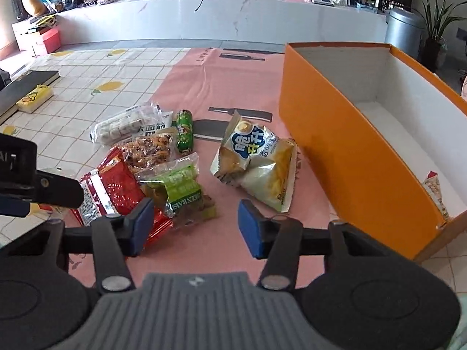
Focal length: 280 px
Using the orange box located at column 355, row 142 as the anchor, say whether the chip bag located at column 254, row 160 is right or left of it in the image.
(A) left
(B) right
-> (A) left
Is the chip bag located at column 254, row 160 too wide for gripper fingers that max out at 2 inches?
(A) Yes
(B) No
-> (A) Yes
